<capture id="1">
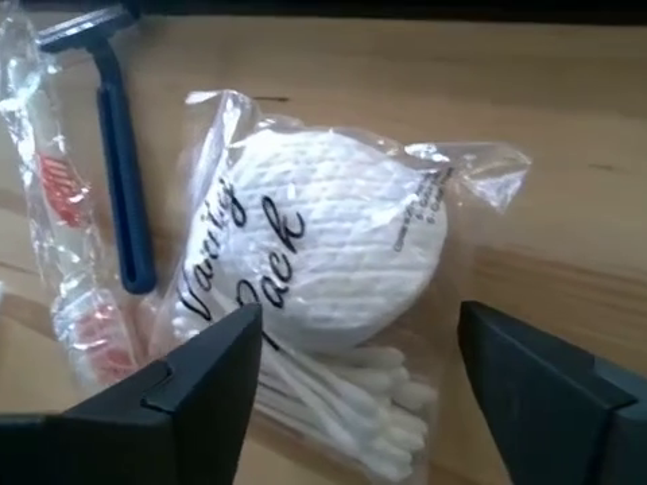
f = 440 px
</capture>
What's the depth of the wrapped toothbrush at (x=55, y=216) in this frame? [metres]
0.165m
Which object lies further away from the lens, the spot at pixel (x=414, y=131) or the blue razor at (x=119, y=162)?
The blue razor at (x=119, y=162)
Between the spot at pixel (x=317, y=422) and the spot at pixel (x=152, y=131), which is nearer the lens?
The spot at pixel (x=317, y=422)
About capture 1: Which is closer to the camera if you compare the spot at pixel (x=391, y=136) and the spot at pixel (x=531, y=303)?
The spot at pixel (x=531, y=303)
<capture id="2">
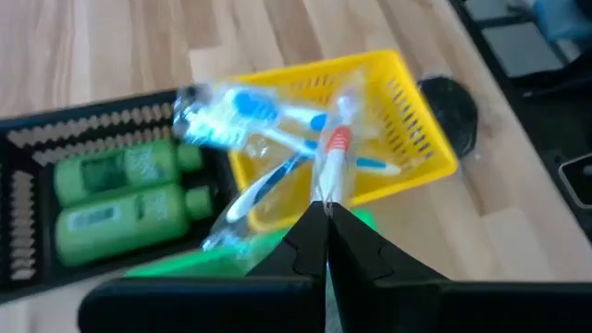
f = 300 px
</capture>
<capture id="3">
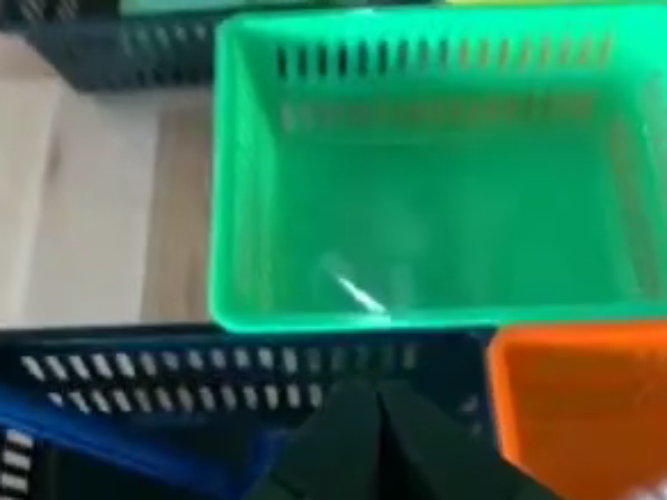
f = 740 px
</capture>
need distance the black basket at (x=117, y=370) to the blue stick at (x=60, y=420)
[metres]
0.023m
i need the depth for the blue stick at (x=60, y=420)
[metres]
0.197m
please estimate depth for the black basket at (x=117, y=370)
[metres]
0.215m
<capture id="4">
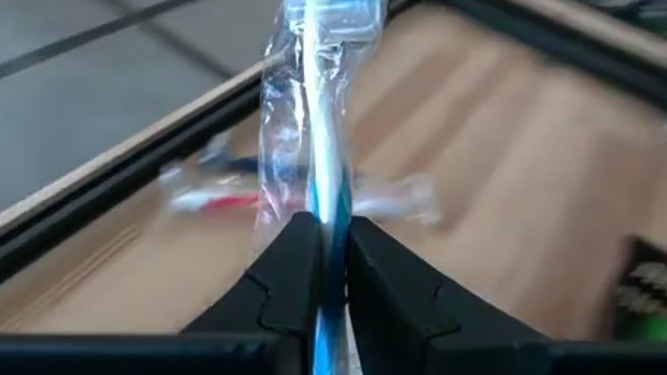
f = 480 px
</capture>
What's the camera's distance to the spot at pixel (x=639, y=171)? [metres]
0.456m
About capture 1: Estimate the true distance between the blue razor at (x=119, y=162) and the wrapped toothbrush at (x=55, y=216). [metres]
0.033m
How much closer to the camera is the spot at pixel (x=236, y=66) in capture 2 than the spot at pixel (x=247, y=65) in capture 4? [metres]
1.561m
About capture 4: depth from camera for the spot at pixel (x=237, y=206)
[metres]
0.322m
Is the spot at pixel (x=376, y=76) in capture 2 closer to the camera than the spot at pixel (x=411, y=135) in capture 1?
No
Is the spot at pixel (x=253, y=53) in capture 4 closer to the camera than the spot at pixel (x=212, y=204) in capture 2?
No
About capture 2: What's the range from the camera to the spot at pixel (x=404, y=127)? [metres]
0.252m
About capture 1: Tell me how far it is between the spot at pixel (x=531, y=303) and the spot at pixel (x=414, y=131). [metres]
0.057m
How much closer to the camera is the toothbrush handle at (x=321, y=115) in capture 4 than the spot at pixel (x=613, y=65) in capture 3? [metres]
0.167m
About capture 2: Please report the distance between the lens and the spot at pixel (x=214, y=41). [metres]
0.302m
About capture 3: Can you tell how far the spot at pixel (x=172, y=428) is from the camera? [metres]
0.240m
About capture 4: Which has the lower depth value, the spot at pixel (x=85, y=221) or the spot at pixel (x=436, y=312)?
The spot at pixel (x=436, y=312)
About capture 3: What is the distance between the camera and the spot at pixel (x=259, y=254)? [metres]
0.249m
